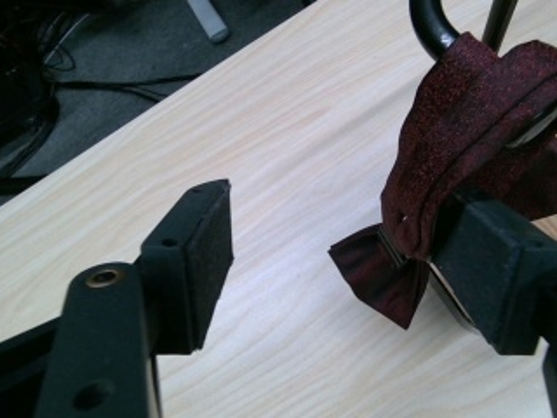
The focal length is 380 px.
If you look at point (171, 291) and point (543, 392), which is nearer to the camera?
point (171, 291)

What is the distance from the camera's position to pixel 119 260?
1.074 feet

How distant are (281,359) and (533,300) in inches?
8.00

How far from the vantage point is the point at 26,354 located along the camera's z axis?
72 mm

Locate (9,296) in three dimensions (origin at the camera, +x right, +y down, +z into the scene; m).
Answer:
(-0.230, 0.076, 0.341)

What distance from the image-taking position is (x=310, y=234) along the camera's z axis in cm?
27.8

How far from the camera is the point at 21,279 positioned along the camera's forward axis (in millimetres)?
345

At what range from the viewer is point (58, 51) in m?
1.51

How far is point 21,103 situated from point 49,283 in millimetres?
1237

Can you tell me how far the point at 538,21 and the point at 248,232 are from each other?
0.28 meters

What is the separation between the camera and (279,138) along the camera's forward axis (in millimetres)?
316

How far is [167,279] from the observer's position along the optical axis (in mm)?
79

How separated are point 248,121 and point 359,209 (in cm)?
13.0

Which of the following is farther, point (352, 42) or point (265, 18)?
point (265, 18)

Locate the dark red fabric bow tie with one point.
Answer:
(470, 131)

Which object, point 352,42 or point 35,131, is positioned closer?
point 352,42

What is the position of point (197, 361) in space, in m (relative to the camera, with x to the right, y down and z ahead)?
(-0.056, 0.107, 0.269)

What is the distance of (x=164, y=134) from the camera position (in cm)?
35.7
